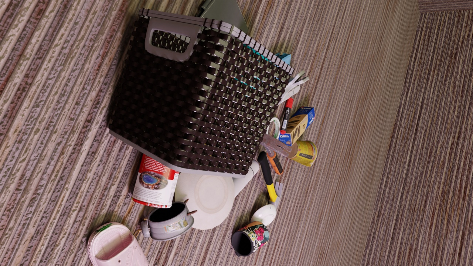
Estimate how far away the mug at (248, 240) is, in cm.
109.9
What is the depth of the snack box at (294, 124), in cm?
127.8
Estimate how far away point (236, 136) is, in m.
0.937
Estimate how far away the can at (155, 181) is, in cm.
73.4
